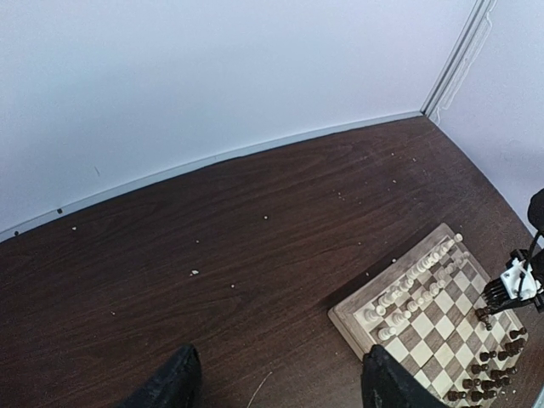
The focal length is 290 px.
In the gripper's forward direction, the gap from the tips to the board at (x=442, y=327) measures 0.19 metres.
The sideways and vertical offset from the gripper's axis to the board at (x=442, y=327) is 0.24 metres to the right and 0.21 metres down.
